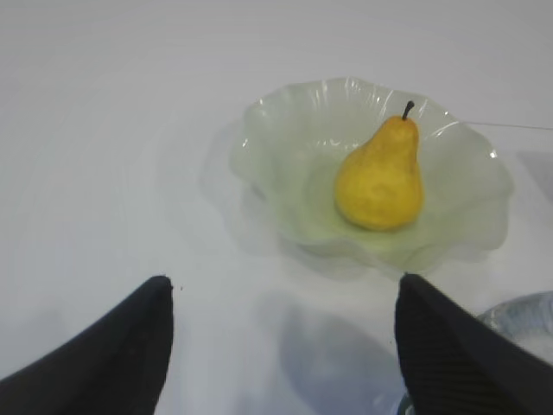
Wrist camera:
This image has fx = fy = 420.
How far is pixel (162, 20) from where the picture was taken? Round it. Close to 23 in.
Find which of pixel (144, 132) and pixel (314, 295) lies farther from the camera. The farther one is pixel (144, 132).
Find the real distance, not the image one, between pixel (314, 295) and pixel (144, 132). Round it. About 9 in, straight-line.
